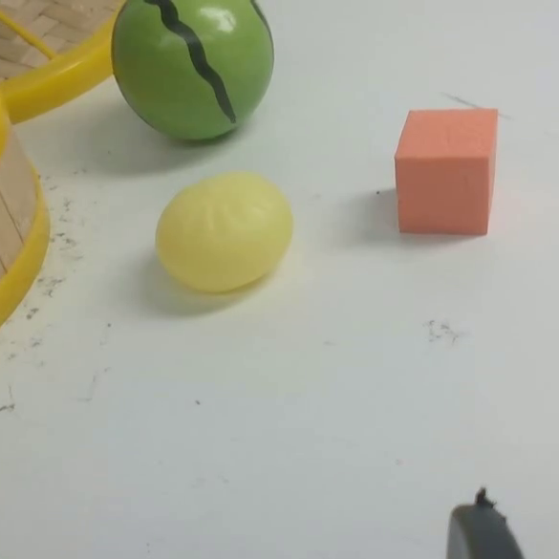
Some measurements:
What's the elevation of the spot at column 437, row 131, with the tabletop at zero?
It's 3.9 cm up.

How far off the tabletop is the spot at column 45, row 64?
It's 2.5 cm up.

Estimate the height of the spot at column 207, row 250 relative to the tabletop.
Its height is 2.6 cm.

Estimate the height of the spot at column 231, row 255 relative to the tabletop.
Its height is 2.3 cm.

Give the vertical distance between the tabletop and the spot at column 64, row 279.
Its height is 0.0 cm.

